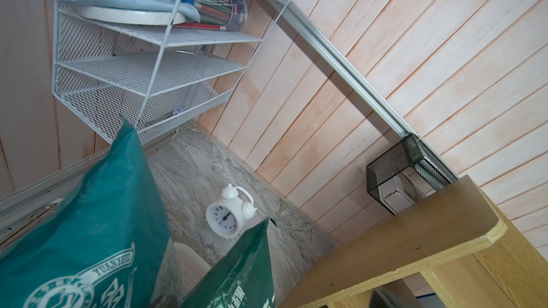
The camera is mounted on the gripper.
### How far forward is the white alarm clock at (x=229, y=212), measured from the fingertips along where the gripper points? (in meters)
Looks like 0.298 m.

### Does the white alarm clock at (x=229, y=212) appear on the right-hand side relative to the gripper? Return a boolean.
false

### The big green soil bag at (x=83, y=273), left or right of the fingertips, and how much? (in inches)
Just about 3.7 in left.

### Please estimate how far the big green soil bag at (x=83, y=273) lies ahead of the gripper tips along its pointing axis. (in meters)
Something like 0.008 m.

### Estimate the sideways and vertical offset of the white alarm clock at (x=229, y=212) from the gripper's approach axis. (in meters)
Move 0.096 m left and 0.162 m down.

